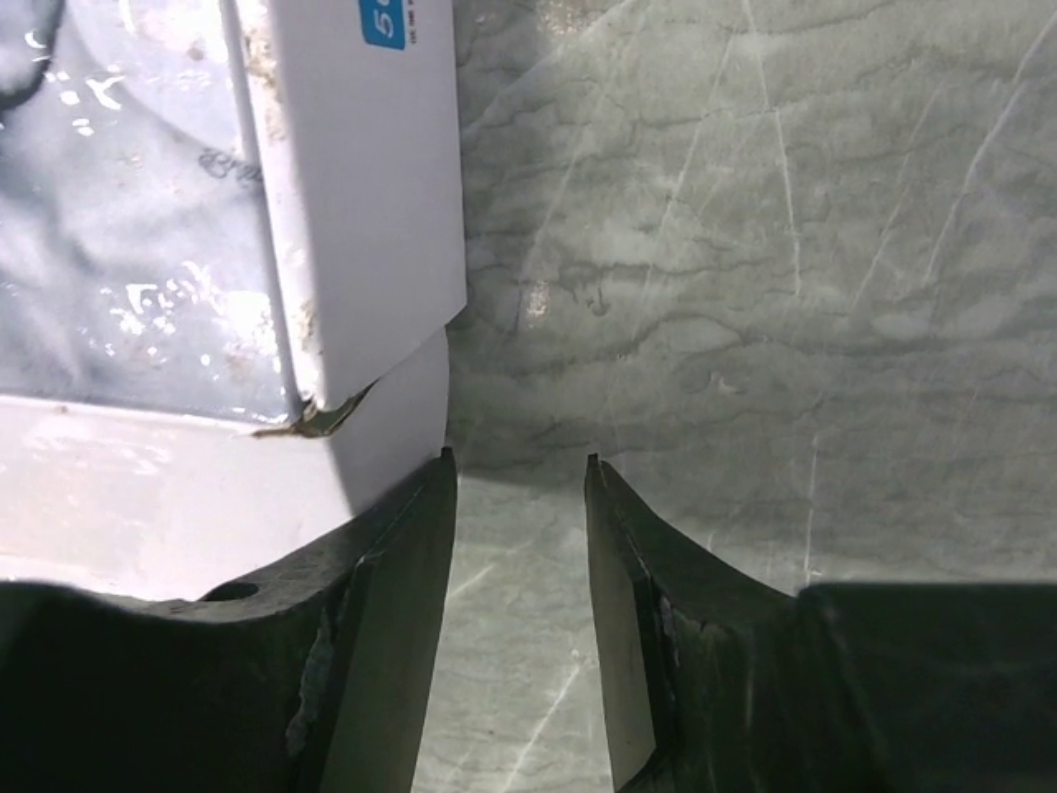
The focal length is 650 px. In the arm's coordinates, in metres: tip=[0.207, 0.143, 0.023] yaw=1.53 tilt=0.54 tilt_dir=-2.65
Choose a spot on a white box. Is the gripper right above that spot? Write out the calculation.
White box: pixel (233, 280)
Where the gripper would land: (536, 445)
Error right in the picture ≈ -0.024 m
Error up in the picture ≈ 0.055 m
Picture right, in the arm's axes = (cos(yaw), sin(yaw)) = (cos(1.53), sin(1.53)) = (0.041, 0.999)
Picture up, in the arm's axes = (-sin(yaw), cos(yaw)) = (-0.999, 0.041)
Move = error right * picture right + error up * picture up = -0.024 * (0.041, 0.999) + 0.055 * (-0.999, 0.041) = (-0.056, -0.022) m
New position = tip + move = (0.207, 0.143) + (-0.056, -0.022) = (0.151, 0.121) m
Length of the move = sqrt((-0.056)^2 + (-0.022)^2) = 0.060 m
Lined up (within 0.02 m)? 0.060 >= 0.02, so no
